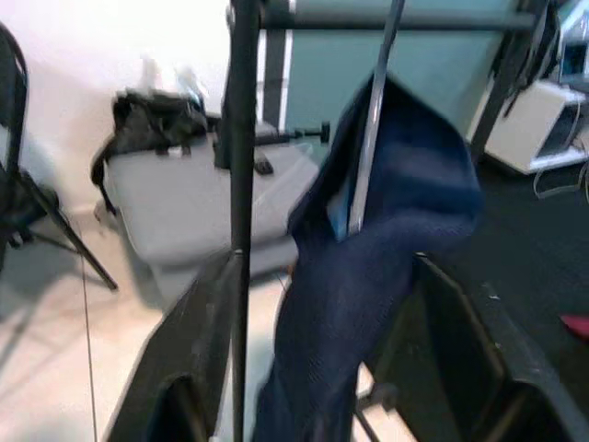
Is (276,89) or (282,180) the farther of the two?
(276,89)

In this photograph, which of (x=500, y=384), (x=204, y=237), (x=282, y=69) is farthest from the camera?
(x=282, y=69)

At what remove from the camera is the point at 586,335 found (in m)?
0.983

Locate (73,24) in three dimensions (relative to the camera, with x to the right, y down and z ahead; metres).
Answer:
(-0.509, -0.446, 0.861)

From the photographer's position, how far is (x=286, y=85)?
3.891 ft

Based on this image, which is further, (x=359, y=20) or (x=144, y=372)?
(x=359, y=20)

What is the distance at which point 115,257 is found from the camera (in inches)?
42.92

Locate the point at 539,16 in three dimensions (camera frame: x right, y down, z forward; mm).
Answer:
(239, -195, 360)

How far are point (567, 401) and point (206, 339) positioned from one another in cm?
6.5

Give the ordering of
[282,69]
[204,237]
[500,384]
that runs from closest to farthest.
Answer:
1. [500,384]
2. [204,237]
3. [282,69]

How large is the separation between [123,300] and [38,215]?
0.320 m

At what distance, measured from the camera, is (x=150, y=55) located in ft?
3.163

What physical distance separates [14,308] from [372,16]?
1094 mm

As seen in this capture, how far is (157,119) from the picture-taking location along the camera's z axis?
3.106 feet

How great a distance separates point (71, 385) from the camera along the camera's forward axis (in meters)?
0.830

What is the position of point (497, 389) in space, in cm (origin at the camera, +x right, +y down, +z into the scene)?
(3.7, 3.1, 6.7)

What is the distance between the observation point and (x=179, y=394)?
6.6cm

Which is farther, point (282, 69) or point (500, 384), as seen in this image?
point (282, 69)

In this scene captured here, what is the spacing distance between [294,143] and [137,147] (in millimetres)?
419

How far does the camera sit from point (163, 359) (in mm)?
70

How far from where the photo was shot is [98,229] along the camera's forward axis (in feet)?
3.824

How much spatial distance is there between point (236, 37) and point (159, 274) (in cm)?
68.4

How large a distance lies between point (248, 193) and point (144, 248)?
0.549m
